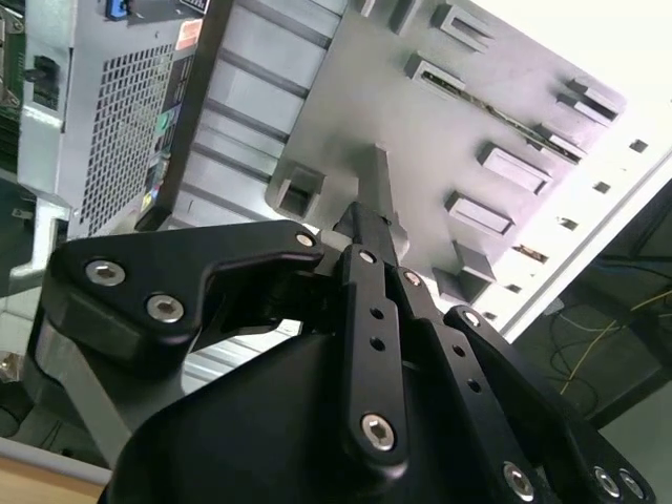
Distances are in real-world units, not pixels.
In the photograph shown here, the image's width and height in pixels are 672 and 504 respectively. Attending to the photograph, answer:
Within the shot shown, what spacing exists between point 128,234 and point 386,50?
0.265 metres

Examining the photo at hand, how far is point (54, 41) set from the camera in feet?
0.502

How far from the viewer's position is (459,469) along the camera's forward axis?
7.1 centimetres

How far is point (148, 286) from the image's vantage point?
76 millimetres

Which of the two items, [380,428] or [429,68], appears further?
[429,68]

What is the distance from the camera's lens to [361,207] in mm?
166

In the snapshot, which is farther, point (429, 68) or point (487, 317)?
point (487, 317)

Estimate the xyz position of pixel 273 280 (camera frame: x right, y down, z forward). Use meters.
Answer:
(-0.016, 0.009, 0.113)

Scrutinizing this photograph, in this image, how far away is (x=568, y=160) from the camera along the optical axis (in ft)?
0.996

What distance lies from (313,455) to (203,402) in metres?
0.019

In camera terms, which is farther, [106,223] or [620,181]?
[620,181]

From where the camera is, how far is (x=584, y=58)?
0.298 meters

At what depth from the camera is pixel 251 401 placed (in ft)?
0.225

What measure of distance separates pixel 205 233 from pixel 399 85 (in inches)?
9.96

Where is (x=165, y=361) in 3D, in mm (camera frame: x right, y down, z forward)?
(-29, 19, 71)

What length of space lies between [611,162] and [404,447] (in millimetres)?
363

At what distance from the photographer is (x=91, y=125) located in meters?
0.194

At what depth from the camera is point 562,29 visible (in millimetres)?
289

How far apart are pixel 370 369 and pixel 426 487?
21 millimetres

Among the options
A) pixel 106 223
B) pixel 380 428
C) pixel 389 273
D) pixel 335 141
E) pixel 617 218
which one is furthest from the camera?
pixel 617 218

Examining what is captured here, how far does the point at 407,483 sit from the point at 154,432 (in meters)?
0.040

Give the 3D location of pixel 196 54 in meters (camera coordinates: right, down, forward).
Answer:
(-0.097, -0.138, 0.293)

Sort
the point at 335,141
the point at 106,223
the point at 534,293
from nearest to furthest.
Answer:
1. the point at 106,223
2. the point at 335,141
3. the point at 534,293
